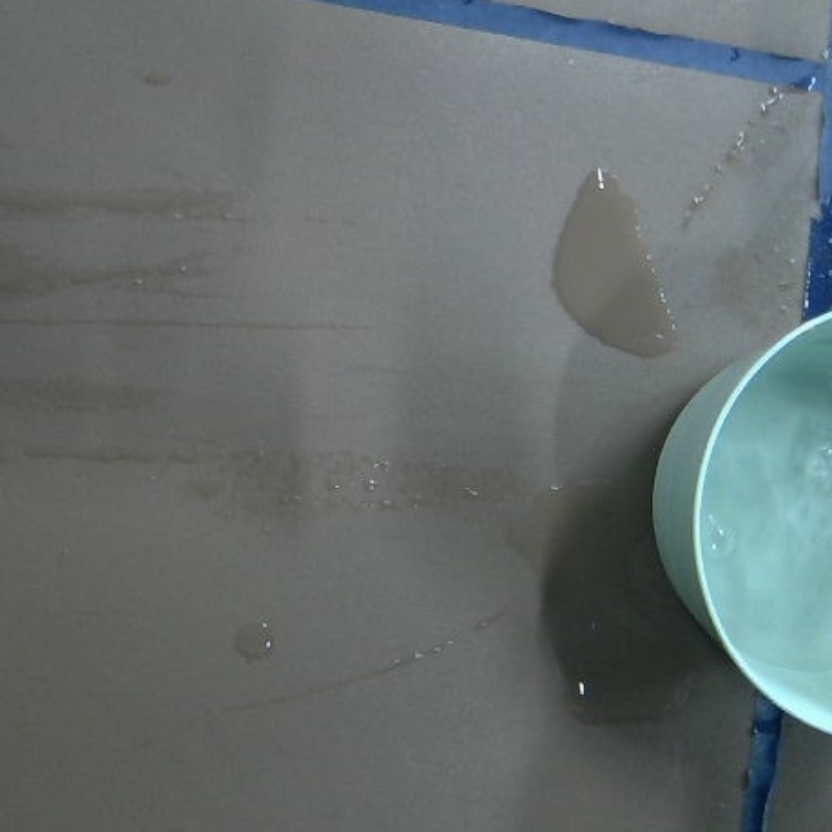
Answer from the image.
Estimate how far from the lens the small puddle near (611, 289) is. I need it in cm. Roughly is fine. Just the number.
27
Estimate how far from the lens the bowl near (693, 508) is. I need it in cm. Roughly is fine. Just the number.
23
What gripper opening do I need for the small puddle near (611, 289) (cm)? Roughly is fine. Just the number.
3
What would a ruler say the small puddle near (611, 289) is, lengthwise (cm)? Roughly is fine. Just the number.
5
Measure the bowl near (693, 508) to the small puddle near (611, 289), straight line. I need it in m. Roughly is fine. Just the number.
0.08
